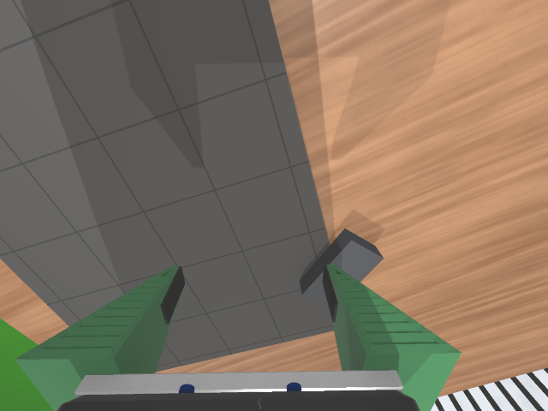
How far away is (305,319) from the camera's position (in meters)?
0.24

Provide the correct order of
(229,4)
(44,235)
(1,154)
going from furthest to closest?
1. (44,235)
2. (1,154)
3. (229,4)

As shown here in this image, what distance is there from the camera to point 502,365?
292mm

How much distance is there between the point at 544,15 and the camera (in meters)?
0.14

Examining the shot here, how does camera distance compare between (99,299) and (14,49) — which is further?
(99,299)

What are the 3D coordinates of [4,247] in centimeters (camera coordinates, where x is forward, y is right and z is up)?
(19.4, -21.1, -3.2)

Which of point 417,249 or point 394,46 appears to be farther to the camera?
point 417,249

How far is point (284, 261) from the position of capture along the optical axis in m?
0.21

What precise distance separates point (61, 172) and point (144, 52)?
0.329 ft

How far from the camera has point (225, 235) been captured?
19.6cm

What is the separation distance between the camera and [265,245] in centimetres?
20.2

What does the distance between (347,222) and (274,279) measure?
0.08m

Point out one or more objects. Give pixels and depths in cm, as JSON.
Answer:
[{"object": "block", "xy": [344, 256], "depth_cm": 18.9}]

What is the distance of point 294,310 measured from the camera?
236 millimetres

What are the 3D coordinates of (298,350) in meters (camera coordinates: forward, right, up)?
(0.267, 0.026, -0.156)

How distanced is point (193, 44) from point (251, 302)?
20.3cm

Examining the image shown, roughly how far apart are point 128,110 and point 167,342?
219mm

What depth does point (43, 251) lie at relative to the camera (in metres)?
0.20
